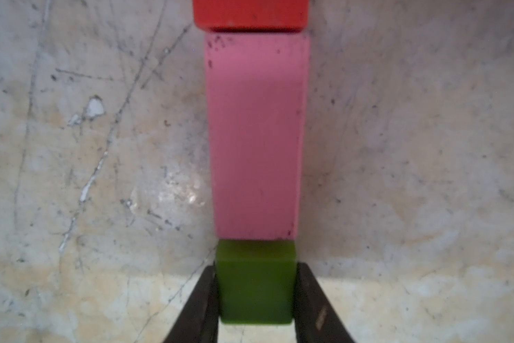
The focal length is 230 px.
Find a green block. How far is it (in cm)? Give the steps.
Position in the image: (255, 265)
Edges: (255, 323), (256, 240)
Apparent size = √((256 − 255)² + (323 − 240)²) = 83 px
Actual size ≈ 3.1 cm
Distance = focal length × actual size / apparent size = 230 × 3.1 / 83 = 8.6 cm
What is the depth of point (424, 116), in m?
0.082
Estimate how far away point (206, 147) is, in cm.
8.7
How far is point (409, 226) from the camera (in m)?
0.095
